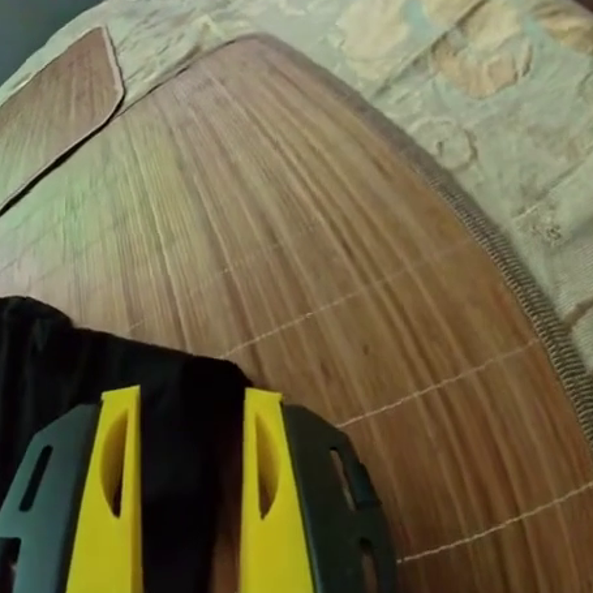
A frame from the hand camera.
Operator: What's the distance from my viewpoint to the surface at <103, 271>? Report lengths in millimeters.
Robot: 288
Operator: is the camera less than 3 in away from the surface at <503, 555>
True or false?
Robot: false
